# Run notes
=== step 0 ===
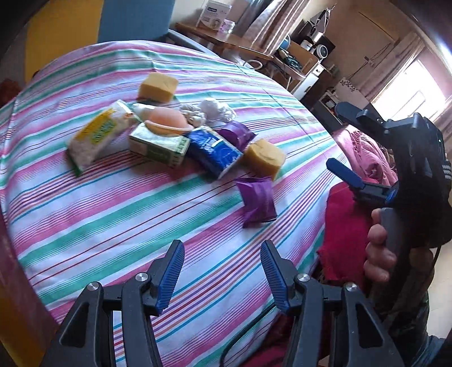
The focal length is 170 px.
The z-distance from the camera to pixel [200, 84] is 34.2 centimetres.
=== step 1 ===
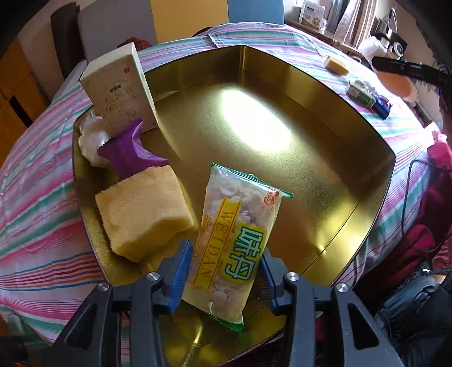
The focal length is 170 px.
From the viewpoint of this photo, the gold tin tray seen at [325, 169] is 16.9 centimetres away.
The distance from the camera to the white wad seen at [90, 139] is 14.0 centimetres.
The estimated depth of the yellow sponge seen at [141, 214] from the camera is 11.4 centimetres.
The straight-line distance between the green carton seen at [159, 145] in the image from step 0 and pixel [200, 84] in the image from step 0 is 26.1 centimetres.
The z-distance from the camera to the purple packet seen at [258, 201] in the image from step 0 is 19.9 centimetres.
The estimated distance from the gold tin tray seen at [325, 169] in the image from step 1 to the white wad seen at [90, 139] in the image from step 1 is 26.1 centimetres.
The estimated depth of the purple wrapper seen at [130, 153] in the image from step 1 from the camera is 13.2 centimetres.
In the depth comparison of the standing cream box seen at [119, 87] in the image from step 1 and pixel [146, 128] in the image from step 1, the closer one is the standing cream box seen at [119, 87] in the image from step 1.
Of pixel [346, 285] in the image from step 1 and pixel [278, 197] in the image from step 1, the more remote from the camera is pixel [278, 197] in the image from step 1.
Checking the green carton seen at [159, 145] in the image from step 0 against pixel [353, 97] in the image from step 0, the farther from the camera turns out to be pixel [353, 97] in the image from step 0.
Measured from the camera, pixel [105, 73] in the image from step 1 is 9.1 centimetres away.
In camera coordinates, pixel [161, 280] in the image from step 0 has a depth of 7.0 centimetres.
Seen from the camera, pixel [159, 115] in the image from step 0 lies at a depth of 20.0 centimetres.
